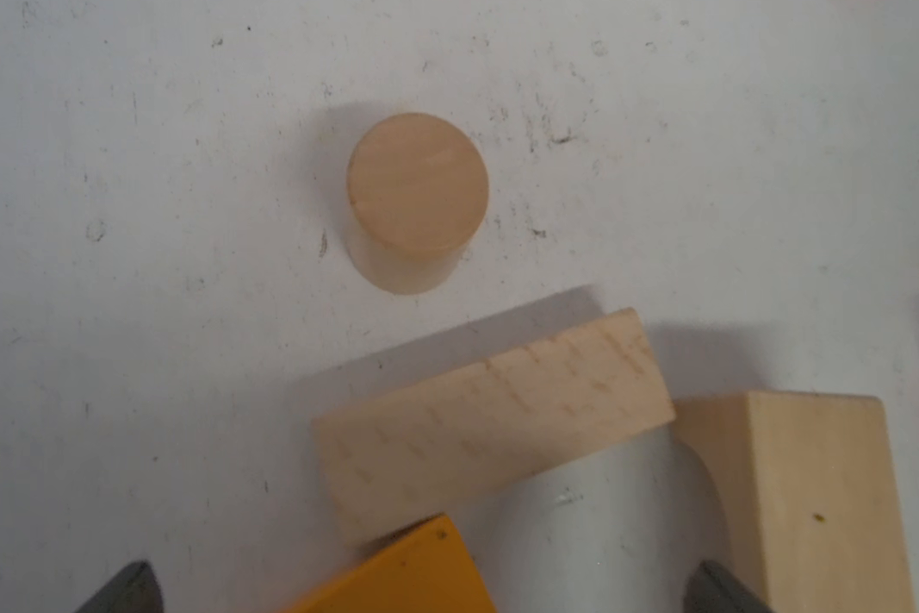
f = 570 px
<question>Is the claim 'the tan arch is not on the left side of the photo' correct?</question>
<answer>Yes</answer>
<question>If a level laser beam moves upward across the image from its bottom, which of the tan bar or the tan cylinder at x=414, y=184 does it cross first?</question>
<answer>The tan bar</answer>
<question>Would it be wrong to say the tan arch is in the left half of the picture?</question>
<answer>Yes</answer>
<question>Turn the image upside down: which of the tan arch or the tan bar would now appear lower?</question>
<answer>The tan bar</answer>
